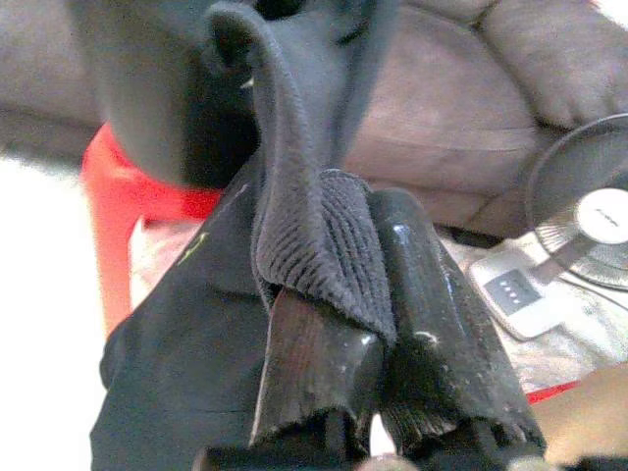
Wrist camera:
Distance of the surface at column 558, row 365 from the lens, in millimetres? approximately 950 millimetres
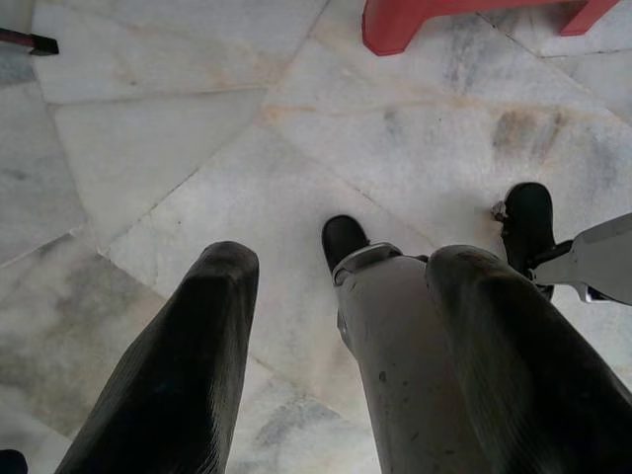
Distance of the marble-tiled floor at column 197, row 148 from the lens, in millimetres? approximately 611 millimetres
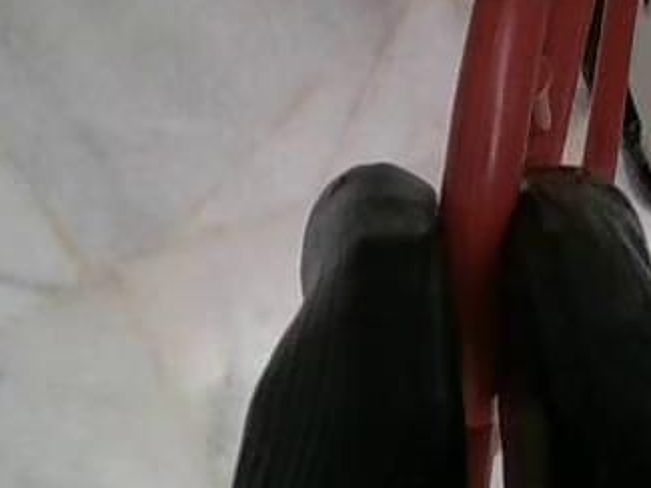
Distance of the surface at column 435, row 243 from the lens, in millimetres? approximately 75 millimetres
